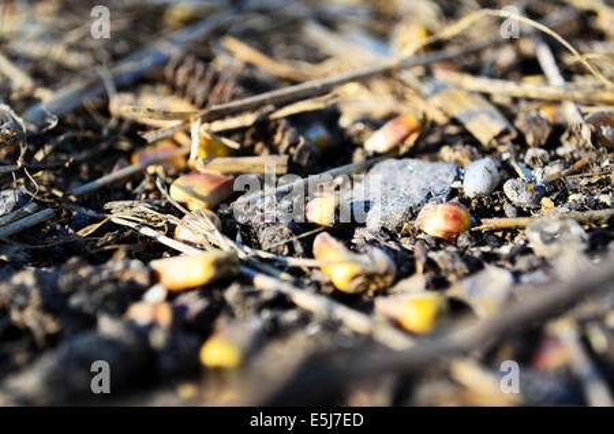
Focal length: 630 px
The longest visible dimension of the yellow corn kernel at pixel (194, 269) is 1 centimetre.
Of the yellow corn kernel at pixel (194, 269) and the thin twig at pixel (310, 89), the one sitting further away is the thin twig.
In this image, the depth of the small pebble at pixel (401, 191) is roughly 10 centimetres.
